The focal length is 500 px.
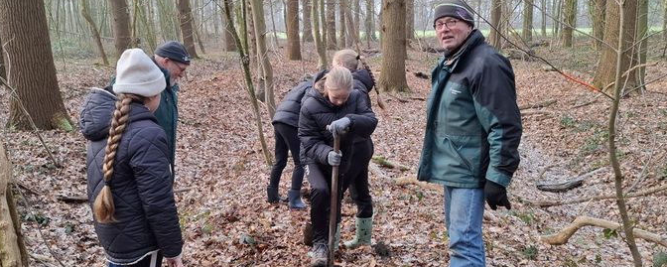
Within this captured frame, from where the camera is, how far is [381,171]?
742cm

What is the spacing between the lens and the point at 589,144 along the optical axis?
8621mm

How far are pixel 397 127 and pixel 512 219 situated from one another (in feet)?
17.7

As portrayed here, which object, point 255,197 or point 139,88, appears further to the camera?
point 255,197

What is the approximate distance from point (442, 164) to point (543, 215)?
357cm

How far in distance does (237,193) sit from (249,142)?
3.86 metres

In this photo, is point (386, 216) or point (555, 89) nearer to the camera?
point (386, 216)

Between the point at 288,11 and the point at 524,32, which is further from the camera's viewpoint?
the point at 524,32

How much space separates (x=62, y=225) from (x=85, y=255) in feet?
2.49

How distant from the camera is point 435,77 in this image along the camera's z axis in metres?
3.41

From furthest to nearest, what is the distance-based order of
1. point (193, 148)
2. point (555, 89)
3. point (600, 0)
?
point (600, 0)
point (555, 89)
point (193, 148)

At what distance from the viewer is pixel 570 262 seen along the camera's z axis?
4745 millimetres

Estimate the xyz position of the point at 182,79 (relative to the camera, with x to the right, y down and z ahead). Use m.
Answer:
(-5.22, -1.85, 16.89)

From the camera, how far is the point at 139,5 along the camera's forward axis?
16835 millimetres

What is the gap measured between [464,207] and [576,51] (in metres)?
23.7

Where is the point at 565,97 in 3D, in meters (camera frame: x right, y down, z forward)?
(5.80, -0.90, 12.64)

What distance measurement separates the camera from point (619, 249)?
211 inches

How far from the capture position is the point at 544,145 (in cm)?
963

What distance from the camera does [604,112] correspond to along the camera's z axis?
10.2 m

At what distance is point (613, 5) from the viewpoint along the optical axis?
11238mm

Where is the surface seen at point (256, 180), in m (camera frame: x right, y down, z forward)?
(-1.12, 0.68, 7.16)

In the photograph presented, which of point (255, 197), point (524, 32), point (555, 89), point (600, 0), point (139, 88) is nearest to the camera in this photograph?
point (139, 88)

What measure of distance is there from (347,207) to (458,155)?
268 cm
